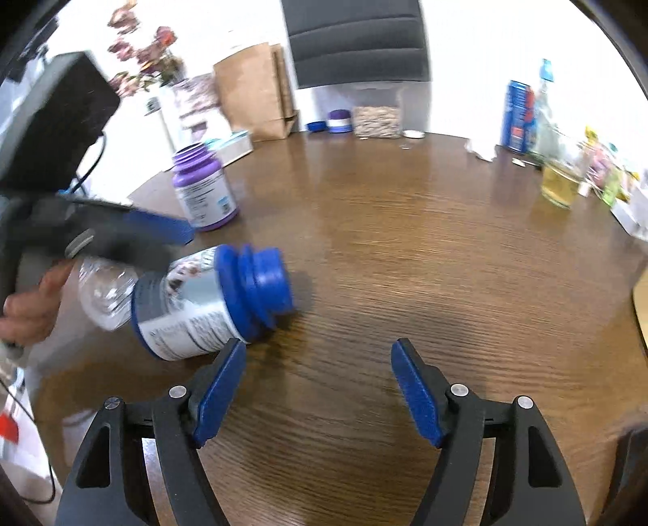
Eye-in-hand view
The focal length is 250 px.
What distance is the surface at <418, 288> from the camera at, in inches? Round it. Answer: 7 in
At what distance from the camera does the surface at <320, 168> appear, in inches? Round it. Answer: 14 in
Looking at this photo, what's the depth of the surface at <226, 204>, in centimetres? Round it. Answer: 26 cm
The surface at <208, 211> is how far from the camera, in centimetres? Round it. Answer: 25 cm
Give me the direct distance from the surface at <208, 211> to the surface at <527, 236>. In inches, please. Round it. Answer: 13 in
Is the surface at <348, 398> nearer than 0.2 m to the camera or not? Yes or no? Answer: Yes
